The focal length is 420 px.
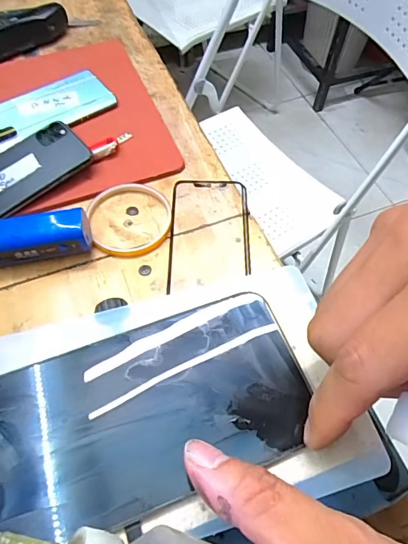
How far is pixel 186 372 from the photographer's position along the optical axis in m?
0.190

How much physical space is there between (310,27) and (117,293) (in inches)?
57.06

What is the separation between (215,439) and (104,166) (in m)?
0.332

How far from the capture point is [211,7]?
3.735 ft

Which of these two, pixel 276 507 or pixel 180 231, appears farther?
pixel 180 231

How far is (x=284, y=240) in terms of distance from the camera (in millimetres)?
763

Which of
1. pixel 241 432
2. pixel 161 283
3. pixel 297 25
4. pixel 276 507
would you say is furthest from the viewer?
pixel 297 25

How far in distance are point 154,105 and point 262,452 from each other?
0.426m

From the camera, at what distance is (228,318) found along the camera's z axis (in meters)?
0.204

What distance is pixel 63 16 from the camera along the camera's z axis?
522 mm

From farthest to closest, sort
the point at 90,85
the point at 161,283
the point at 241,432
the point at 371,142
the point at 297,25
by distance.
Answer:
the point at 297,25 > the point at 371,142 > the point at 90,85 > the point at 161,283 > the point at 241,432

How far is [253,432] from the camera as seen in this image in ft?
0.579

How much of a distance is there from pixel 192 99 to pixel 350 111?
91.4 cm

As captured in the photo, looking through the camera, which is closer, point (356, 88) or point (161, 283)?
point (161, 283)

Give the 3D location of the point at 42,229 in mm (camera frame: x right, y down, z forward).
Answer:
(-137, -36, 353)

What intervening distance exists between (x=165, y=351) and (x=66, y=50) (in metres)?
0.489

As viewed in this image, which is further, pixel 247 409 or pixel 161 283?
pixel 161 283

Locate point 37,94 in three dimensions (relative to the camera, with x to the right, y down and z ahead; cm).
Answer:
(-18.6, -19.8, 46.4)

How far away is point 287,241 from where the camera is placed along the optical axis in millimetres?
762

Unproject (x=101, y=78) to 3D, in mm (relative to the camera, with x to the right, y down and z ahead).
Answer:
(-124, -233, 501)

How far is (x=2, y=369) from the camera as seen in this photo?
187mm

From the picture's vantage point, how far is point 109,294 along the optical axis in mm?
369

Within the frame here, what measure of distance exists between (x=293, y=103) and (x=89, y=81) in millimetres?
1244
